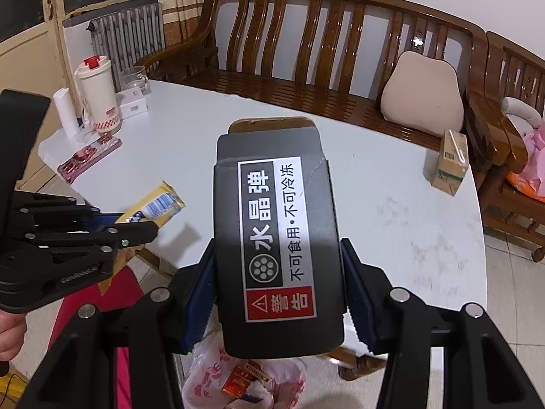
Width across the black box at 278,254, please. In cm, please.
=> 4.9 cm.
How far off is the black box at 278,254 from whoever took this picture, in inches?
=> 3.9 in.
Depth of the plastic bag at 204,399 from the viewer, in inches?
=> 16.7 in.
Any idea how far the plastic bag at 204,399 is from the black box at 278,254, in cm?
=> 59.7 cm.
